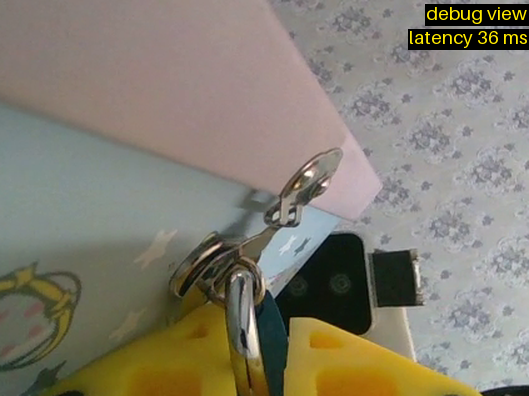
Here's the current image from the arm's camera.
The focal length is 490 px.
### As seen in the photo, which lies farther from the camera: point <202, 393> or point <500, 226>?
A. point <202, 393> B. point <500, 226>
B. point <500, 226>

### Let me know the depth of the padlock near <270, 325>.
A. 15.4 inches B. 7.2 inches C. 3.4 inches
C. 3.4 inches

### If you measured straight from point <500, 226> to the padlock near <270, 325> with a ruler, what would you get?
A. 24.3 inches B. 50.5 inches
A. 24.3 inches

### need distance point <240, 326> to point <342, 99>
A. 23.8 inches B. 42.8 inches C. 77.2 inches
A. 23.8 inches

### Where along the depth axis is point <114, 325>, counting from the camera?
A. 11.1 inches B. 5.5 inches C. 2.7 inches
C. 2.7 inches

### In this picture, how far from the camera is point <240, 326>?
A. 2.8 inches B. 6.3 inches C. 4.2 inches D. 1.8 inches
A. 2.8 inches

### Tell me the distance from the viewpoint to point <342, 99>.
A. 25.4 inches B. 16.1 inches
A. 25.4 inches

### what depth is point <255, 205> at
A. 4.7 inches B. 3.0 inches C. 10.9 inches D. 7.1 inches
B. 3.0 inches

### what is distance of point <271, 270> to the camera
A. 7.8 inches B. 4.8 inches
B. 4.8 inches

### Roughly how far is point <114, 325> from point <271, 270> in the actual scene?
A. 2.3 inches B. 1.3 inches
A. 2.3 inches

